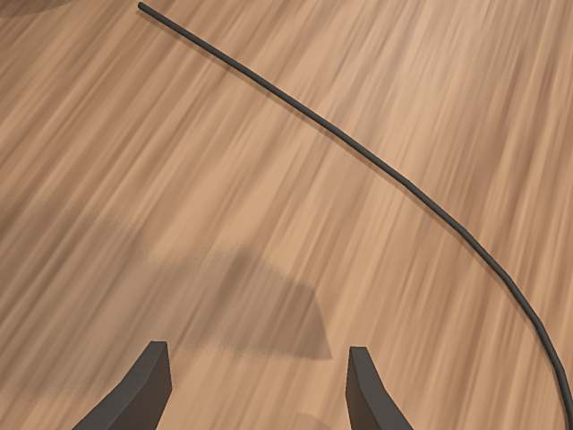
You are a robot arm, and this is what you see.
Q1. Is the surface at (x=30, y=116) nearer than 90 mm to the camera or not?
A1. no

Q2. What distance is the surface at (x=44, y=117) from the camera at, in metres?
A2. approximately 0.153 m

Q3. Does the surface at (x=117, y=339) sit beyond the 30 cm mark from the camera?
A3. no

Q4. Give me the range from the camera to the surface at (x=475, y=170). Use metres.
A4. approximately 0.173 m

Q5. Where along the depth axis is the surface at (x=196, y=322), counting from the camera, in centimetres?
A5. approximately 13.8 cm

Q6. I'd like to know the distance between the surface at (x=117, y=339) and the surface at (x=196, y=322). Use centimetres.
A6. approximately 3.0 cm

